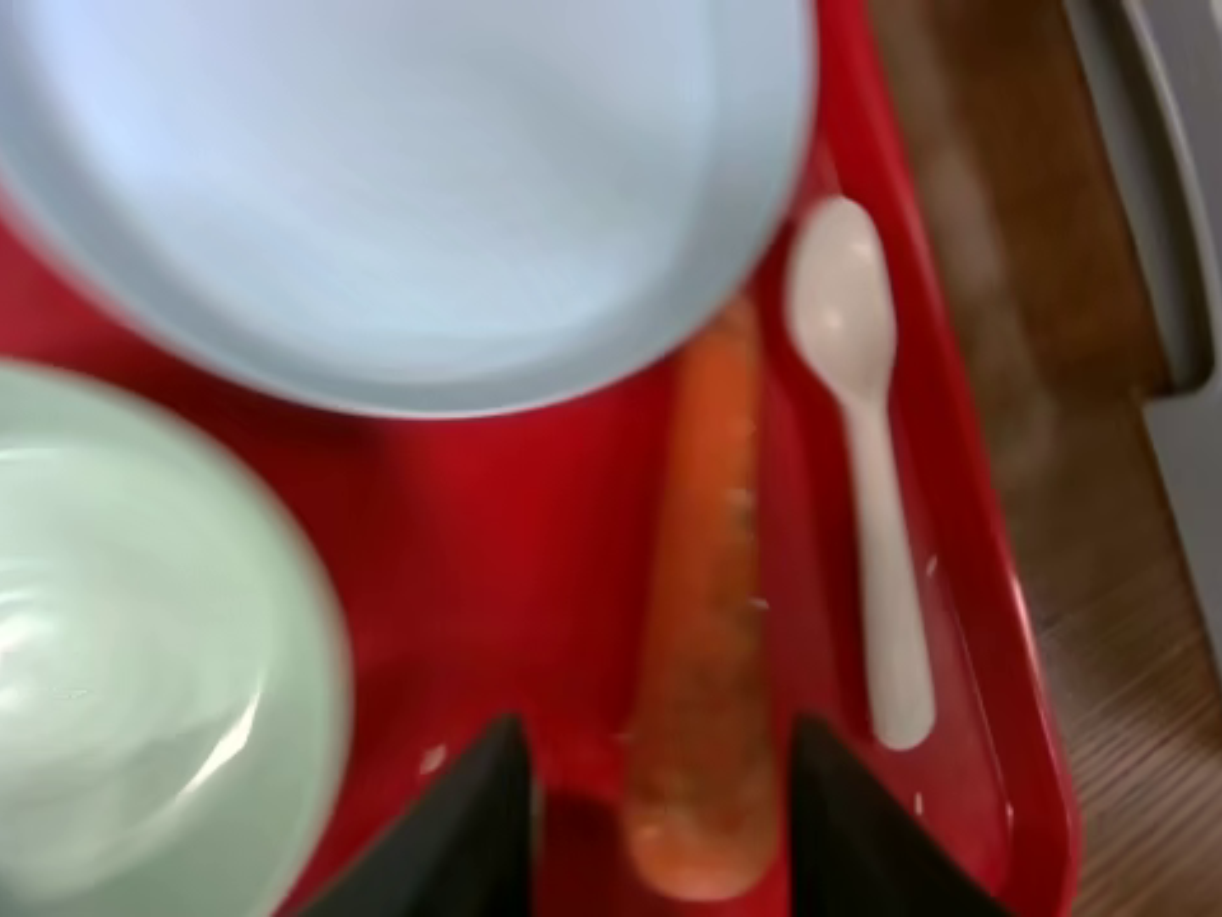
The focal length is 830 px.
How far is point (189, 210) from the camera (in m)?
0.17
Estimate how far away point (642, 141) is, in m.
0.21
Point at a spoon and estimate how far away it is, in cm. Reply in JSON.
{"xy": [836, 309], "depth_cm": 23.3}
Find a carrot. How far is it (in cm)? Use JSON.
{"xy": [701, 765], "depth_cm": 19.3}
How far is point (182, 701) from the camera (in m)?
0.18
